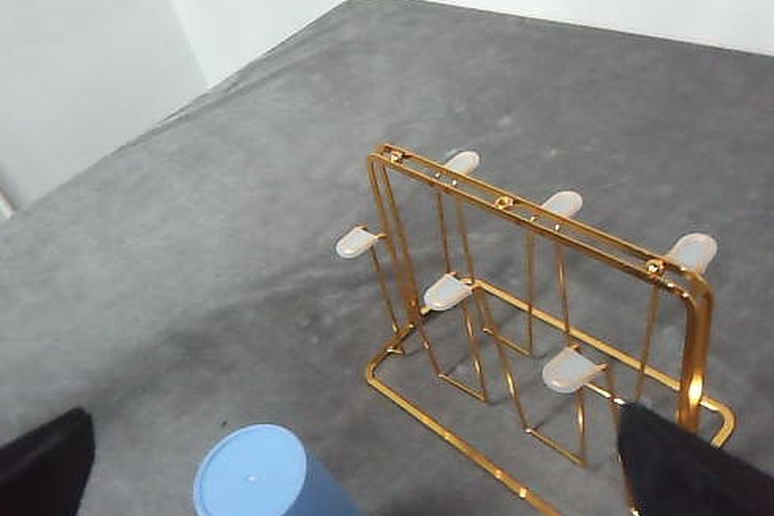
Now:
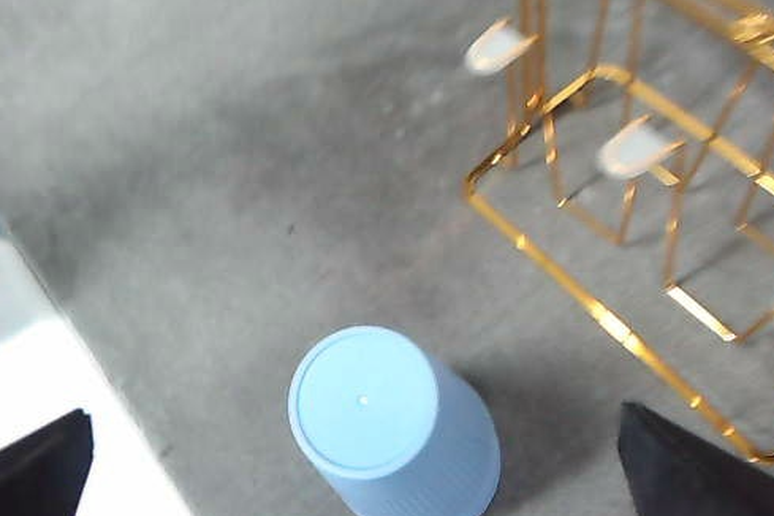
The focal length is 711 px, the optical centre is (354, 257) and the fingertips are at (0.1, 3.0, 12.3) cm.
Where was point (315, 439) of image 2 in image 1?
[213, 509]
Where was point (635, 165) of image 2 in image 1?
[449, 299]
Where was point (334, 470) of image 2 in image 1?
out of view
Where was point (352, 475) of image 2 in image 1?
out of view
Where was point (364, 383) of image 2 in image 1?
[253, 468]
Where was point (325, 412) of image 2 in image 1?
[222, 489]
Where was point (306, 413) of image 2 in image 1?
[208, 493]
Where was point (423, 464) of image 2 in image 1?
out of view
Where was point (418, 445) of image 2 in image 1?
[289, 503]
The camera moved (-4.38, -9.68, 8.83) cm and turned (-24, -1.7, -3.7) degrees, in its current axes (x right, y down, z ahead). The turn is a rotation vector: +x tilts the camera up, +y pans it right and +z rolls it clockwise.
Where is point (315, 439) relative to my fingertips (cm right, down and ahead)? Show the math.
Match in image 1: (213, 509)
Lens distortion: small
With the camera's turn undone = (213, 509) rotated by (24, 1.7, 3.7) degrees = (236, 193)
Shift in y = 193 - 439 = -246 px
Pixels from centre = 193 - 257 = -64 px
Depth = (focal length * move down - pixels from centre * move ahead) / shift = (711 * (-9.68) - (-64) * 8.83) / (-246) = (-6882.48 - (-565.12)) / (-246) = -6317.36 / (-246) = 25.7 cm
Right of the camera = (x - centre x) * depth / focal length = (315 - 354) * 25.7 / 711 = -1.4 cm
Down from the camera = (y - centre y) * depth / focal length = (439 - 257) * 25.7 / 711 = 6.6 cm
Offset = (right, down, depth) - fingertips = (-1.4, 6.6, 25.7) - (0.1, 3.0, 12.3) = (-1.5, 3.6, 13.4) cm
Between the fingers? no
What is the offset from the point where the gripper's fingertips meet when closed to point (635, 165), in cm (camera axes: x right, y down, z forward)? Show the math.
Match in image 1: (449, 299)
Lens distortion: small
With the camera's turn undone = (449, 299) rotated by (24, 1.7, 3.7) degrees = (485, -3)
Shift in y = -3 - 165 = -168 px
Pixels from centre = -3 - 257 = -260 px
Depth = (focal length * move down - pixels from centre * move ahead) / shift = (711 * (-9.68) - (-260) * 8.83) / (-168) = (-6882.48 - (-2295.8)) / (-168) = -4586.68 / (-168) = 27.3 cm
Right of the camera = (x - centre x) * depth / focal length = (635 - 354) * 27.3 / 711 = 10.8 cm
Down from the camera = (y - centre y) * depth / focal length = (165 - 257) * 27.3 / 711 = -3.5 cm
Offset = (right, down, depth) - fingertips = (10.8, -3.5, 27.3) - (0.1, 3.0, 12.3) = (10.7, -6.5, 15.0) cm
Between the fingers? no
